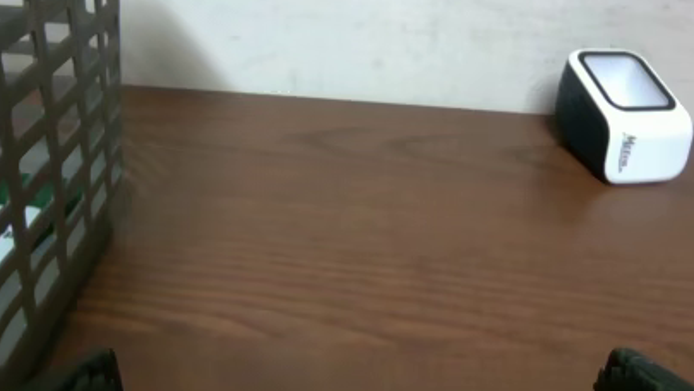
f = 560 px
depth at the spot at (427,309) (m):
0.346
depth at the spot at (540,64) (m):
0.574
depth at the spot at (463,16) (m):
0.545
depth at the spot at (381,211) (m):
0.430
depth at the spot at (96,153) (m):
0.328
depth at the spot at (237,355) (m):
0.306
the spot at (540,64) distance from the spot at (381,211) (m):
0.271
